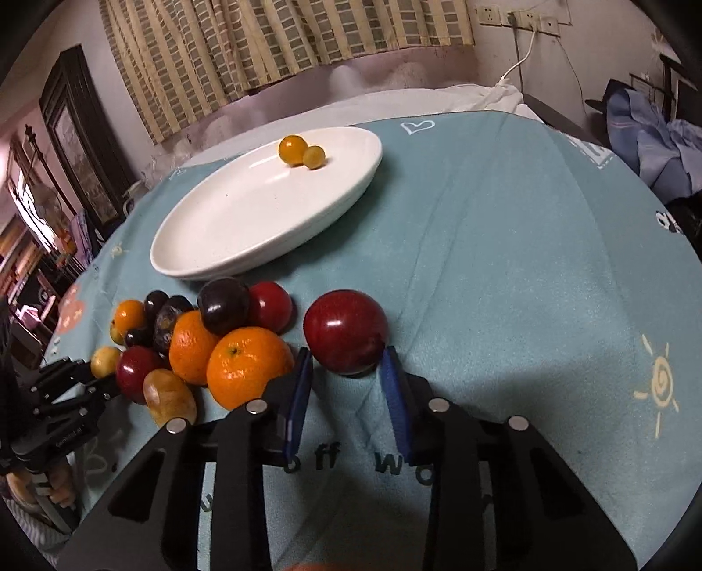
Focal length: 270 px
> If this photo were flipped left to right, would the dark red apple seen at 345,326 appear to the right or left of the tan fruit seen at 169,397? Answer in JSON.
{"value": "left"}
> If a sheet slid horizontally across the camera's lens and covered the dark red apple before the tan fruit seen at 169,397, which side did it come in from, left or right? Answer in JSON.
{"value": "right"}
